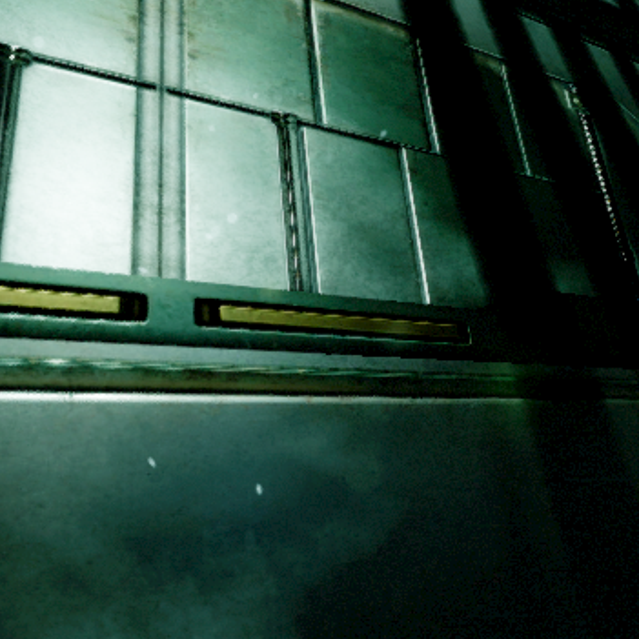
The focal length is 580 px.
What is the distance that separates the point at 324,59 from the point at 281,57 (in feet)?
0.33

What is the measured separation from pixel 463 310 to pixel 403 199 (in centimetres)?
24

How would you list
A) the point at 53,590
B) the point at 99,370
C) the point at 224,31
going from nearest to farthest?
the point at 53,590, the point at 99,370, the point at 224,31

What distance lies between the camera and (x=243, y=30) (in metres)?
1.08

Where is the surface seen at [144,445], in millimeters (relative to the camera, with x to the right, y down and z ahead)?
(-222, 159, 746)

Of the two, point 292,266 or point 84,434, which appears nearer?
point 84,434

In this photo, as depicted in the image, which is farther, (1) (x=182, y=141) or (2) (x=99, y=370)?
(1) (x=182, y=141)

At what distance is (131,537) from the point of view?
0.70 m

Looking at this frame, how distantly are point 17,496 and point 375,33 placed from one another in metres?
1.10

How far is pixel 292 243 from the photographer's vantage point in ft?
3.16

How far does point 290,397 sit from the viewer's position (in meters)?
0.86

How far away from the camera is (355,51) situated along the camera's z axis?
3.92 ft

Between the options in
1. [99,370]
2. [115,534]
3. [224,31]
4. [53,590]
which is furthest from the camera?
[224,31]

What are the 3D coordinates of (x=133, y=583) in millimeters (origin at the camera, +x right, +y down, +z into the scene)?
(-217, 308, 690)

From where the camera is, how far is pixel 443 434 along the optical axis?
95 centimetres

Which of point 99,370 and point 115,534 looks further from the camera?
point 99,370

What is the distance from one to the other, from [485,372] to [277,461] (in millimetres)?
431

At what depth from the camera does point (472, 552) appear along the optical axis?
0.90 metres

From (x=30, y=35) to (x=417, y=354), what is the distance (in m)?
0.79

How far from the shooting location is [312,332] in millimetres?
911

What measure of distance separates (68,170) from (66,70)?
0.58 ft

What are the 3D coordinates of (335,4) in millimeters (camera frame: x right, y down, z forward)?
(35, -667, 1218)

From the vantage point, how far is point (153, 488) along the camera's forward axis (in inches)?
28.9
